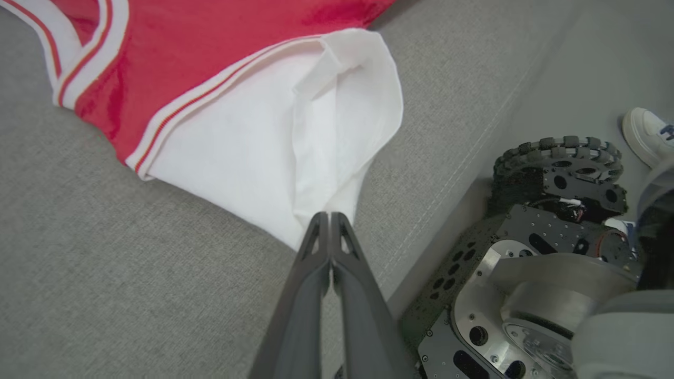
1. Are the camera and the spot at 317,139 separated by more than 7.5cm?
Yes
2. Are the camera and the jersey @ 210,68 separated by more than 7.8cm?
Yes
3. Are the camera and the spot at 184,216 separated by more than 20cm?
No
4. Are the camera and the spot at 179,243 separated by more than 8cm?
Yes
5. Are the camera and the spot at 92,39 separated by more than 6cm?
Yes
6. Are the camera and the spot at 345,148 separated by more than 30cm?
No
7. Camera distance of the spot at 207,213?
~15.5cm
